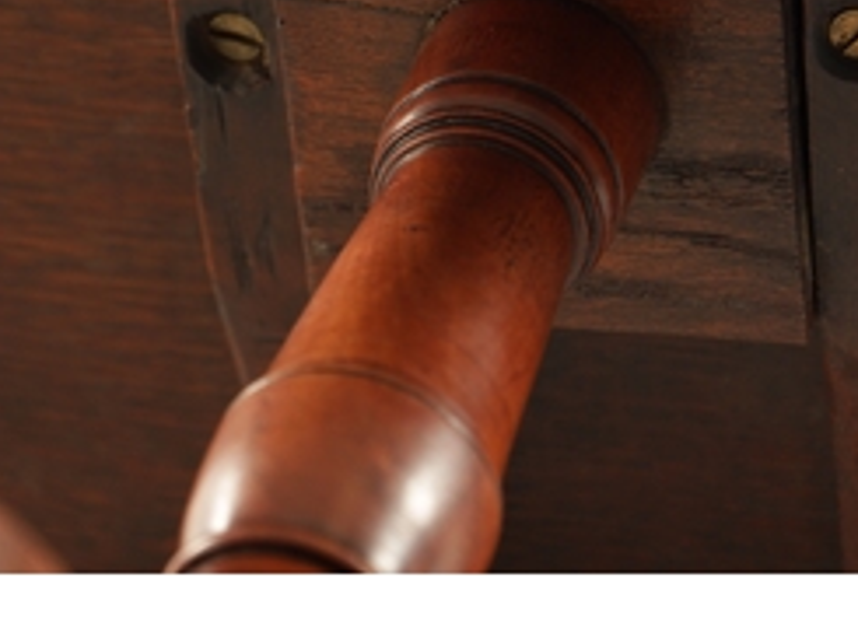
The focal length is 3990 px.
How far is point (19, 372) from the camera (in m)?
0.814
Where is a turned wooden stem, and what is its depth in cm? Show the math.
Location: (432, 302)
Opposite edges: (292, 568), (593, 15)
Size in the image = √((593 - 292)² + (568 - 15)²) = 630 px
Real size ≈ 9.6 cm
Depth = focal length · real size / size in the image = 3990 · 9.6 / 630 = 60.8 cm
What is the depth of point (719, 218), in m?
0.695
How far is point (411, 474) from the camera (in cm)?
57.4
